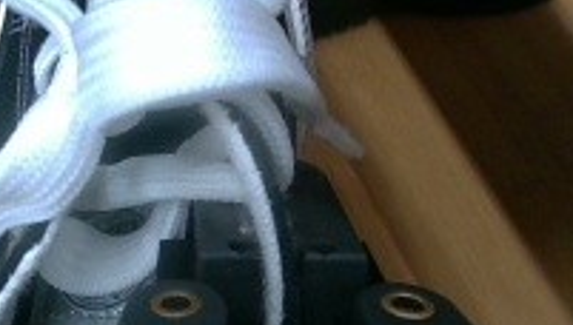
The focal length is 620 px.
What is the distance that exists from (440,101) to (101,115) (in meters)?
0.277

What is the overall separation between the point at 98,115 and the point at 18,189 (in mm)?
16

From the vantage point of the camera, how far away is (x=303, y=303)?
84 millimetres

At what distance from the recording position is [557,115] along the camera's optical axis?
0.341m

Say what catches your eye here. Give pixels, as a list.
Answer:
- sneaker (146, 21)

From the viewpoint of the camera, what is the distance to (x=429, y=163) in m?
0.318

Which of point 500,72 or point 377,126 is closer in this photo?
point 377,126

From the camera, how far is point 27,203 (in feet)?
0.269

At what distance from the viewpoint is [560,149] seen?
13.12 inches

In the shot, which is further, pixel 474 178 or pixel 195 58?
pixel 474 178

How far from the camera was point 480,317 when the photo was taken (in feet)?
0.954

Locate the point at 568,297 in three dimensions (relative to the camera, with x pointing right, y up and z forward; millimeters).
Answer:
(126, -62, 301)

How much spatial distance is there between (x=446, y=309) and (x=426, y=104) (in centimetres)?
26.6

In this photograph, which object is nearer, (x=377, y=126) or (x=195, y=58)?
(x=195, y=58)

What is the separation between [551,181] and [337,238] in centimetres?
26.5

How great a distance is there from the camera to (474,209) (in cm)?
31.2

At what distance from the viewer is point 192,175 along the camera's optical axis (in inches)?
3.82

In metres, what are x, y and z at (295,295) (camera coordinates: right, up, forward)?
(0.001, -0.018, 0.083)
